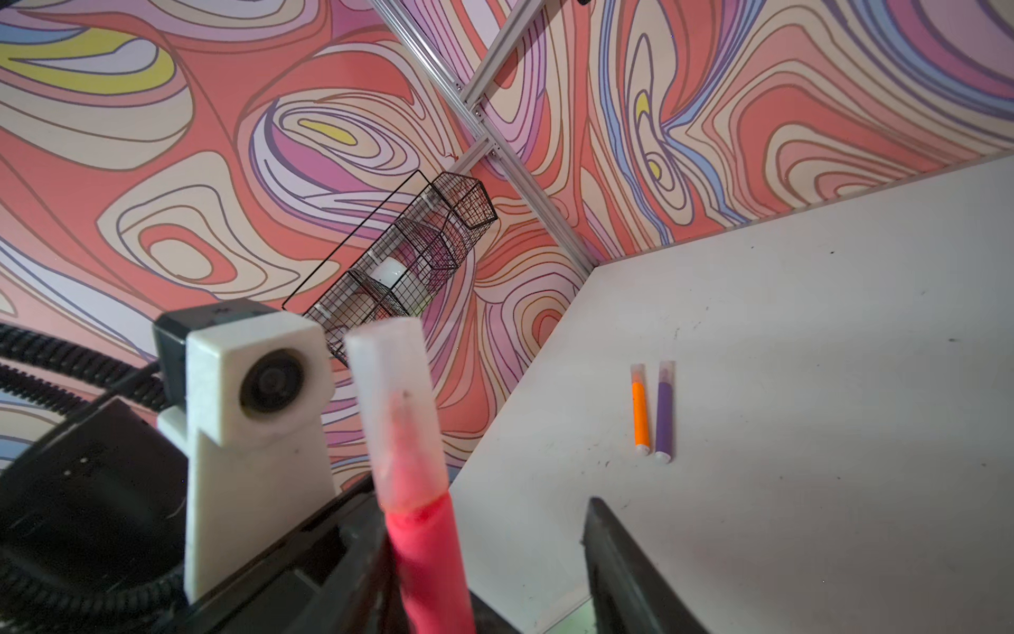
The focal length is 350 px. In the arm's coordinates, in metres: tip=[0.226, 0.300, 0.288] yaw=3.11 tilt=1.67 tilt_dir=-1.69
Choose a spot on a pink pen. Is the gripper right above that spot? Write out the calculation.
Pink pen: at (420, 531)
Spot straight below the gripper: below the image
Error right in the image: about 0.001 m
Error up in the image: about -0.017 m, after correcting for the viewing angle (in raw pixels, the point is above the landing spot)
Image right, in the arm's axes = (cos(yaw), sin(yaw)) = (cos(3.11), sin(3.11)) = (-1.000, 0.032)
Image up, in the arm's axes = (-sin(yaw), cos(yaw)) = (-0.032, -1.000)
Move = error right * image right + error up * image up = 0.001 * (-1.000, 0.032) + (-0.017) * (-0.032, -1.000) = (0.000, 0.017) m
Target = tip + move = (0.226, 0.300) + (0.000, 0.017) = (0.226, 0.317) m
Distance to move = sqrt(0.000^2 + 0.017^2) = 0.017 m
Lined up (within 0.02 m)? 0.017 < 0.02, so yes
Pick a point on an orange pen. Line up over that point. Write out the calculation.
Orange pen: at (642, 441)
Spot straight below the gripper: below the image
Error right in the image: about 0.016 m
Error up in the image: about 0.266 m
Image right, in the arm's axes = (cos(yaw), sin(yaw)) = (cos(3.11), sin(3.11)) = (-1.000, 0.032)
Image up, in the arm's axes = (-sin(yaw), cos(yaw)) = (-0.032, -1.000)
Move = error right * image right + error up * image up = 0.016 * (-1.000, 0.032) + 0.266 * (-0.032, -1.000) = (-0.025, -0.265) m
Target = tip + move = (0.226, 0.300) + (-0.025, -0.265) = (0.201, 0.035) m
Distance to move = sqrt((-0.025)^2 + (-0.265)^2) = 0.266 m
Lined up before the move (within 0.02 m)? 0.266 >= 0.02, so no
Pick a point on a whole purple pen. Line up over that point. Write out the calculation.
Whole purple pen: at (667, 368)
Spot straight below the gripper: below the image
Error right in the image: about 0.091 m
Error up in the image: about 0.341 m
Image right, in the arm's axes = (cos(yaw), sin(yaw)) = (cos(3.11), sin(3.11)) = (-1.000, 0.032)
Image up, in the arm's axes = (-sin(yaw), cos(yaw)) = (-0.032, -1.000)
Move = error right * image right + error up * image up = 0.091 * (-1.000, 0.032) + 0.341 * (-0.032, -1.000) = (-0.102, -0.338) m
Target = tip + move = (0.226, 0.300) + (-0.102, -0.338) = (0.124, -0.038) m
Distance to move = sqrt((-0.102)^2 + (-0.338)^2) = 0.353 m
Lined up before the move (within 0.02 m)? 0.353 >= 0.02, so no
